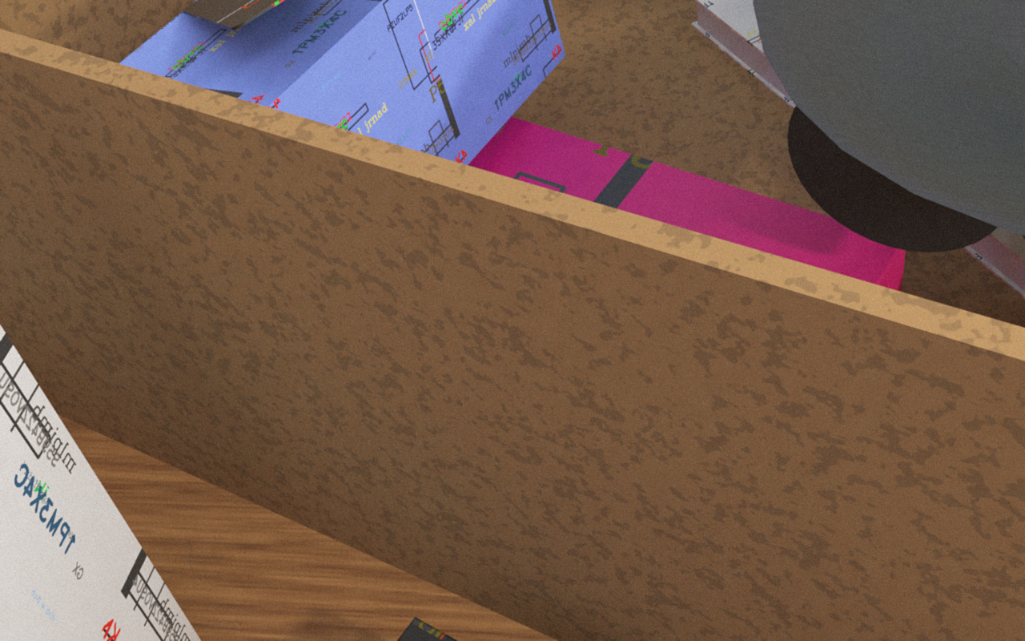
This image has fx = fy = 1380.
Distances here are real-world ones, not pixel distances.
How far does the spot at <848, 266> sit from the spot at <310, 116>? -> 15.9 cm
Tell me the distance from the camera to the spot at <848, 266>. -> 39.8 cm
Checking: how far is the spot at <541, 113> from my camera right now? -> 52.2 cm
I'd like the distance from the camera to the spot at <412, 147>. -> 40.8 cm
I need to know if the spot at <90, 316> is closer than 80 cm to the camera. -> yes
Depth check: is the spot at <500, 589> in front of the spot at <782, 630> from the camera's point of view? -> no
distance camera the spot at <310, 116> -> 37.0 cm
